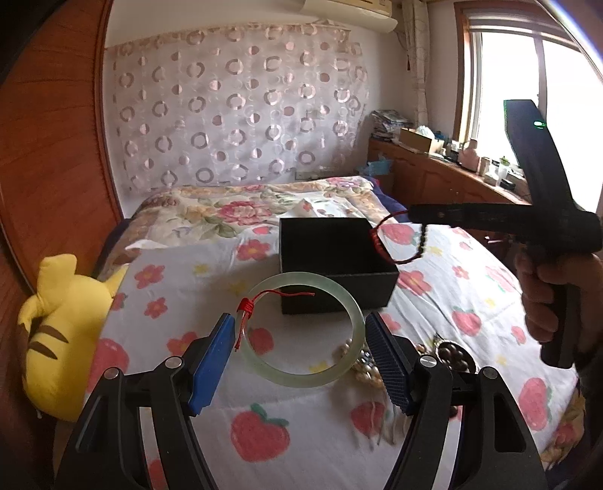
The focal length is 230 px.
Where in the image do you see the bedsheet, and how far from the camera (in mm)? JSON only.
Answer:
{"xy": [180, 301], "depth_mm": 263}

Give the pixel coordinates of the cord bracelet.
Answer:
(399,241)

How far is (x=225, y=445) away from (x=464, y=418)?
176mm

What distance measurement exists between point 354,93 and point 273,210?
5.103 feet

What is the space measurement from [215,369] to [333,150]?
2.207 metres

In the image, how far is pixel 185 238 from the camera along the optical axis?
84.3 cm

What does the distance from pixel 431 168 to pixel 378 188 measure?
51.7cm

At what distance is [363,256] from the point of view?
0.331m

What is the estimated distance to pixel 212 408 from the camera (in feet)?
0.529

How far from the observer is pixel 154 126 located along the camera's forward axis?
1.415 meters

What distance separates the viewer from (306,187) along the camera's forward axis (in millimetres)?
1323

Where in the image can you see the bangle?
(301, 332)

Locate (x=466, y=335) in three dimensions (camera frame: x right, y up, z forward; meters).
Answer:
(0.205, -0.098, 0.223)

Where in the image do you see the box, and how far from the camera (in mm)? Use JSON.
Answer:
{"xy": [367, 291], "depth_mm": 240}

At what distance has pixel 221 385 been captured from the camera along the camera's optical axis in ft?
0.598

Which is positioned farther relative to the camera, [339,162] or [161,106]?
[339,162]

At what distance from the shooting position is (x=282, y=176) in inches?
81.13

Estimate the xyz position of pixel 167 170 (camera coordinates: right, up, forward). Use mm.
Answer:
(-1160, 744, 1680)

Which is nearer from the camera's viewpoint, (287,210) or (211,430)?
(211,430)

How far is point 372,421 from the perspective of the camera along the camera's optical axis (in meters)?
0.156

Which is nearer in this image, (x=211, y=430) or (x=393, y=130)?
(x=211, y=430)

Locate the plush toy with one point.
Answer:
[57, 339]
